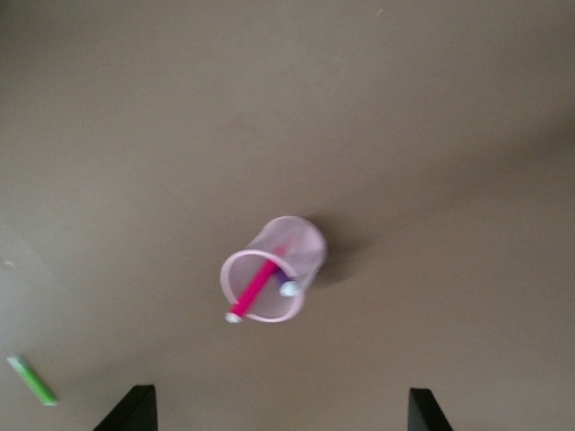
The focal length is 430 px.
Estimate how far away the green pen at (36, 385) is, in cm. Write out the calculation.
Actual span ≈ 13.9 cm
Endpoints: (12, 355), (53, 405)
Span in the image = √((53 - 12)² + (405 - 355)²) = 65 px
Depth = focal length × actual span / span in the image = 430 × 13.9 / 65 = 92.0 cm
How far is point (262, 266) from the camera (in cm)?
48.6
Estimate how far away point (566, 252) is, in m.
0.43
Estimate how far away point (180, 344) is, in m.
0.69
